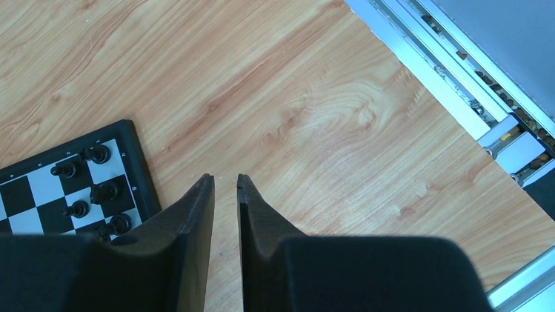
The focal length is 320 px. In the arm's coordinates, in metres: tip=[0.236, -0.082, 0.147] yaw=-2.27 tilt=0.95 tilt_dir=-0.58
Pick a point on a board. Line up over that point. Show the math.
Board: at (15, 201)
Going straight down, the gripper lands at: (256, 174)
Gap right in the picture ≈ -0.227 m
Gap up in the picture ≈ -0.027 m
Picture right, in the arm's axes = (cos(yaw), sin(yaw)) = (cos(-2.27), sin(-2.27)) = (-0.644, -0.765)
Picture up, in the arm's axes = (-sin(yaw), cos(yaw)) = (0.765, -0.644)
Move = gap right * picture right + gap up * picture up = -0.227 * (-0.644, -0.765) + (-0.027) * (0.765, -0.644) = (0.126, 0.191) m
Goal = tip + move = (0.236, -0.082) + (0.126, 0.191) = (0.362, 0.109) m
Distance to move = sqrt(0.126^2 + 0.191^2) = 0.229 m
Lined up before the move (within 0.02 m)? 0.229 >= 0.02, so no
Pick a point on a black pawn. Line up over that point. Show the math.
Black pawn: at (104, 192)
Going straight down, the gripper lands at: (256, 174)
Gap right in the picture ≈ -0.128 m
Gap up in the picture ≈ -0.016 m
Picture right, in the arm's axes = (cos(yaw), sin(yaw)) = (cos(-2.27), sin(-2.27)) = (-0.644, -0.765)
Picture up, in the arm's axes = (-sin(yaw), cos(yaw)) = (0.765, -0.644)
Move = gap right * picture right + gap up * picture up = -0.128 * (-0.644, -0.765) + (-0.016) * (0.765, -0.644) = (0.070, 0.108) m
Goal = tip + move = (0.236, -0.082) + (0.070, 0.108) = (0.306, 0.026) m
Distance to move = sqrt(0.070^2 + 0.108^2) = 0.129 m
Lined up before the move (within 0.02 m)? 0.129 >= 0.02, so no
